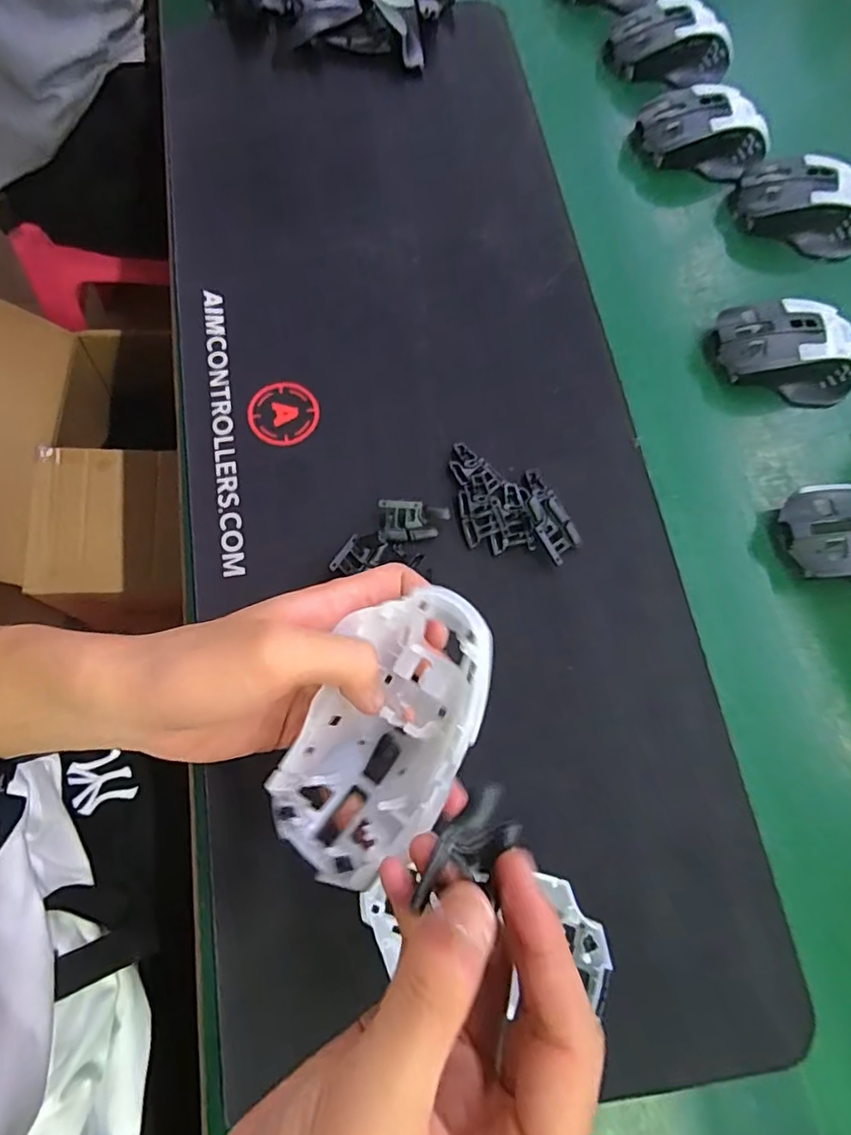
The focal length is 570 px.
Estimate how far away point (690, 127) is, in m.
0.461
